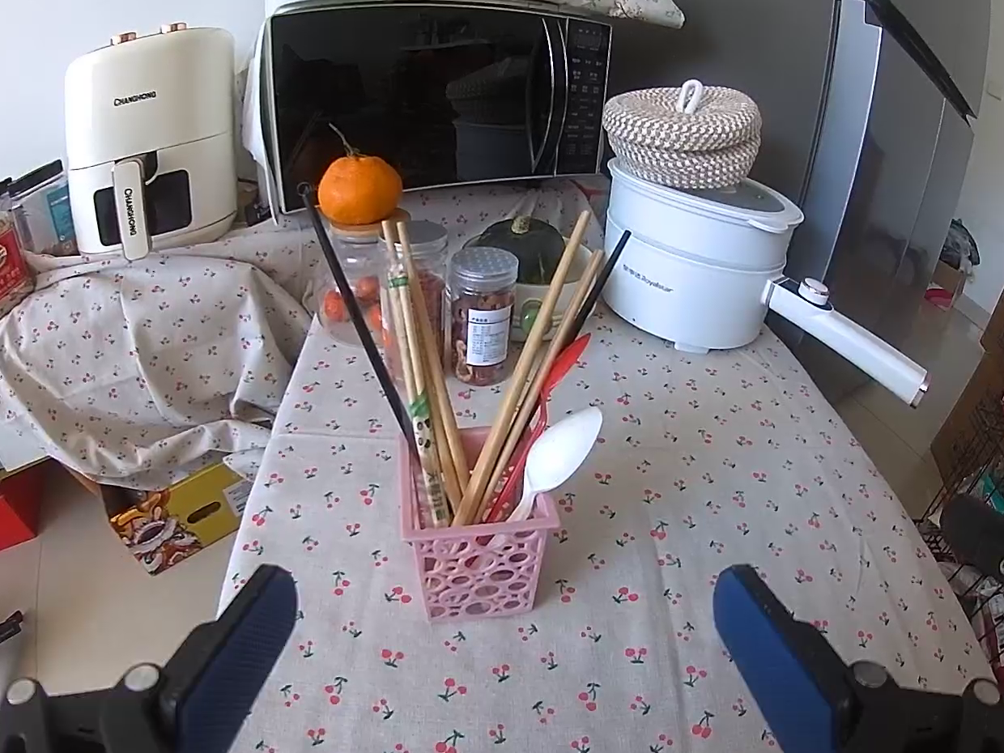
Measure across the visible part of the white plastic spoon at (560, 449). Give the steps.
Real size ≈ 6.1 cm
Edge pixels: (521, 497), (596, 407)
Size in the image = √((596 - 521)² + (497 - 407)²) = 117 px
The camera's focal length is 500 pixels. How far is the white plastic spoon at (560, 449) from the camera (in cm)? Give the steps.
Distance from the camera = focal length · real size / size in the image = 500 · 6.1 / 117 = 26.1 cm
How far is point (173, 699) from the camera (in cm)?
5.8
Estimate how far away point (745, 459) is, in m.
0.42
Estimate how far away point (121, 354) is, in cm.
46.5
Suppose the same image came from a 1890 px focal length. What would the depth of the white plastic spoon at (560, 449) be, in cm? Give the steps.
Distance from the camera = focal length · real size / size in the image = 1890 · 6.1 / 117 = 98.5 cm
